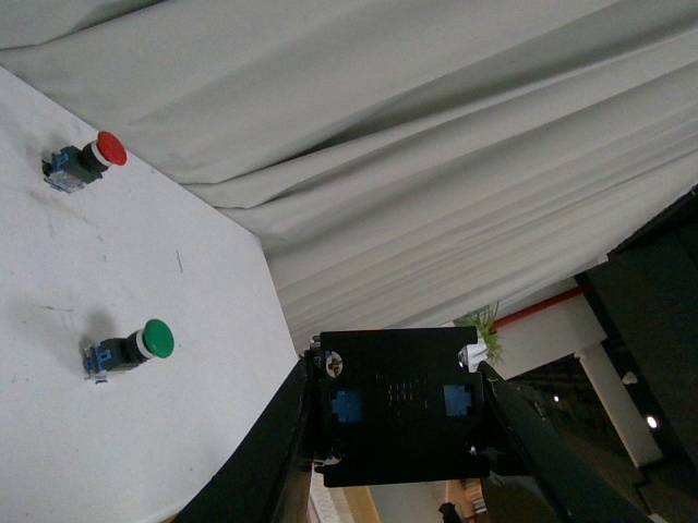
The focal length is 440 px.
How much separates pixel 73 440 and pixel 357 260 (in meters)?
0.853

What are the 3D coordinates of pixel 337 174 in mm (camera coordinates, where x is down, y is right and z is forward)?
(-177, -23, 827)

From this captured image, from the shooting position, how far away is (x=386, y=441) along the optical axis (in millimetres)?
84

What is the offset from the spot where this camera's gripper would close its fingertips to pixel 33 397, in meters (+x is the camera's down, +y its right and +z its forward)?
(0.081, -0.259, 0.238)

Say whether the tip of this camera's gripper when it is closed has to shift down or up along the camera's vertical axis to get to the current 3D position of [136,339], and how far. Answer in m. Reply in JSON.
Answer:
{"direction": "down", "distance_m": 0.043}

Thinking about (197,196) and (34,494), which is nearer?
(34,494)

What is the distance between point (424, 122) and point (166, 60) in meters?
0.403

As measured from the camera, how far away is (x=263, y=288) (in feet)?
3.039

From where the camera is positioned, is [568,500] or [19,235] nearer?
[568,500]

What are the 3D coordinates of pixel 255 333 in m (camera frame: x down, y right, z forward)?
(0.121, -0.172, 0.799)

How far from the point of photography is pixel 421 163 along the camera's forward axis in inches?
32.08

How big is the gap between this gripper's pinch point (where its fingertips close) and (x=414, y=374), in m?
0.015

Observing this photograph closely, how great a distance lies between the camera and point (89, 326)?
424 millimetres

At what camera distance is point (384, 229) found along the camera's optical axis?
1.031 metres

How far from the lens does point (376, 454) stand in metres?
0.083

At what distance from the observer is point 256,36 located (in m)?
0.485

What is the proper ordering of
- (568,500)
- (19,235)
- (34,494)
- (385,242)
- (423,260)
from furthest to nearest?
(423,260)
(385,242)
(19,235)
(34,494)
(568,500)

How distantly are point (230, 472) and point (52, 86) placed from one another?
1.879 feet

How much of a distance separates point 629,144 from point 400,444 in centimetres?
123.6

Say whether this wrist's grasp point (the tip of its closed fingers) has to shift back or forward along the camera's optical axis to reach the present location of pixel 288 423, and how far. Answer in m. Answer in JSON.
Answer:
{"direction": "back", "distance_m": 0.027}

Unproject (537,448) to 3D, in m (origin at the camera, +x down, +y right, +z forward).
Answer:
(0.030, 0.031, 0.071)

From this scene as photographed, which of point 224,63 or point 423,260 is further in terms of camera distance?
point 423,260

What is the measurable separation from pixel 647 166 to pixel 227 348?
1.244 meters

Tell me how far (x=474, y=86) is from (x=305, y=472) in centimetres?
72.4

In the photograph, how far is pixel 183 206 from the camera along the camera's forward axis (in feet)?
2.351

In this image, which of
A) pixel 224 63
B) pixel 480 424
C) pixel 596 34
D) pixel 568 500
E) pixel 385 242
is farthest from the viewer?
pixel 385 242

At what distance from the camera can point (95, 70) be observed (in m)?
0.470
